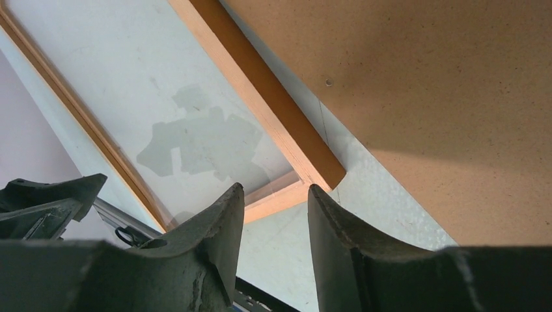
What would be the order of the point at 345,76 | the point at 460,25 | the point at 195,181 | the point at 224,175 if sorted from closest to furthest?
the point at 460,25 → the point at 345,76 → the point at 224,175 → the point at 195,181

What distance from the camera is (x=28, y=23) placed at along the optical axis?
368 mm

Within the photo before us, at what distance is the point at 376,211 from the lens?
17.4 cm

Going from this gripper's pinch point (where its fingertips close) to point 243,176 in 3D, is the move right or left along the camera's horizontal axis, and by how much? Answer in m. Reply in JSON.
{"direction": "left", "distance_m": 0.029}

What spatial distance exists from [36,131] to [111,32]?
21.65 inches

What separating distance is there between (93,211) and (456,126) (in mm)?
871

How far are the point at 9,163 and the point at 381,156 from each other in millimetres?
786

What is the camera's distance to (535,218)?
11.9cm

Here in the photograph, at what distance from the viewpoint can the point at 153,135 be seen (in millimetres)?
310

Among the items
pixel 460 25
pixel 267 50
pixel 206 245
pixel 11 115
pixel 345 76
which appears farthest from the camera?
pixel 11 115

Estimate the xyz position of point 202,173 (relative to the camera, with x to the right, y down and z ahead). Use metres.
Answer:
(-0.078, 0.018, 0.288)

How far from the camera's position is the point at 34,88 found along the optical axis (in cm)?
51.9

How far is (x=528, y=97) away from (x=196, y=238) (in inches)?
4.90

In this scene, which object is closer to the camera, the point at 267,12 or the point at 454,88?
the point at 454,88

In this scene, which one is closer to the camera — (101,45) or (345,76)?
(345,76)

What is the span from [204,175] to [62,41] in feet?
0.80

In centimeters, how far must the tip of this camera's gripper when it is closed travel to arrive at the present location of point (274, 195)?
5.2

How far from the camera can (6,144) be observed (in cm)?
59.7

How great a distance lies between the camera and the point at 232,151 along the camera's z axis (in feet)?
0.77

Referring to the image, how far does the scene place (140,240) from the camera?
0.56 meters

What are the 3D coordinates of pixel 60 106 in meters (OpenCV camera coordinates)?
(-0.374, -0.084, 0.475)

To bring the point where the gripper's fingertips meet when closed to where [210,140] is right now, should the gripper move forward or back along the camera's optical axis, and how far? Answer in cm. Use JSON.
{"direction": "forward", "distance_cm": 9.7}

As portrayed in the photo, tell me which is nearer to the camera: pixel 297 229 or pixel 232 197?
pixel 232 197

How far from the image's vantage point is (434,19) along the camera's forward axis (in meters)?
0.11

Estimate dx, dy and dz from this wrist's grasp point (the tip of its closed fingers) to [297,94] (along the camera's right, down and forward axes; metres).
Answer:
(0.013, -0.053, 0.017)

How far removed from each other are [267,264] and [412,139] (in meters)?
0.23

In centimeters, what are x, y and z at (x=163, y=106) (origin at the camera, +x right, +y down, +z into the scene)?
(-10.9, -4.7, 26.6)
